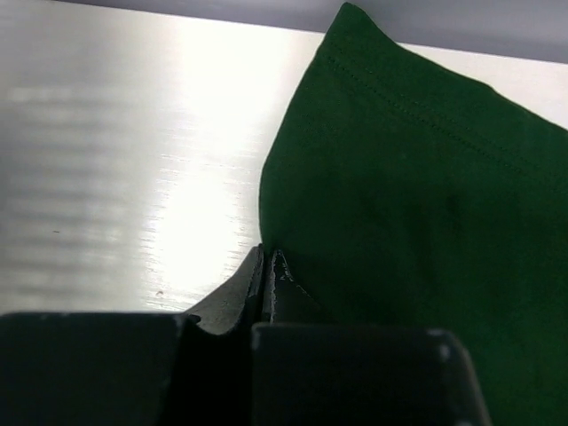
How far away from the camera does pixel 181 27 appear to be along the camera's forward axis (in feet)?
0.520

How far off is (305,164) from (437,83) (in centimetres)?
7.1

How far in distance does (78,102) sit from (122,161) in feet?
0.110

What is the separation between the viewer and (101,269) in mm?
151

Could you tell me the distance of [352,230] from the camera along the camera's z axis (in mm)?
152

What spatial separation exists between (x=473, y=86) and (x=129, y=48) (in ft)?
0.518

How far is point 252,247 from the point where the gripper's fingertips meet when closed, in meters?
0.009

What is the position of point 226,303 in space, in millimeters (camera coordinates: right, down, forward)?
(-14, 22, 87)

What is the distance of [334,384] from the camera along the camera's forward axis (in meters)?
0.030

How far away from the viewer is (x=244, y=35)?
0.521ft

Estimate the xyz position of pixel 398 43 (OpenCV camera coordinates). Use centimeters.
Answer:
(5.3, -7.9, 15.9)

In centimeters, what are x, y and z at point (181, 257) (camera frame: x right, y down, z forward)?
(-4.4, 1.9, 15.2)

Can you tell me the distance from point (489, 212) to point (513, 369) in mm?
68

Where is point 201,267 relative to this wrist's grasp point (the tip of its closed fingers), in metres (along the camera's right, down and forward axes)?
(-0.029, 0.005, 0.003)

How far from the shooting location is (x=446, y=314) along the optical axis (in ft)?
0.491

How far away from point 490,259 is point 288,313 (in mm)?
114

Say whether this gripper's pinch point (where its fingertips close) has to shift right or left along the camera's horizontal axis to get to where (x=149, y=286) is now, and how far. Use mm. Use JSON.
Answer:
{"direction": "left", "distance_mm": 52}

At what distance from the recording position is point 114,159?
0.505 feet

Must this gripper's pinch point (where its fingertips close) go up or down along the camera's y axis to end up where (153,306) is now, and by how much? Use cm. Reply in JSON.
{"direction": "down", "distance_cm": 2.2}

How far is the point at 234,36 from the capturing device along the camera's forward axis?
0.159 meters

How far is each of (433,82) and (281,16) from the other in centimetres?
7.6

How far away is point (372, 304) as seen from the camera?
0.493 feet
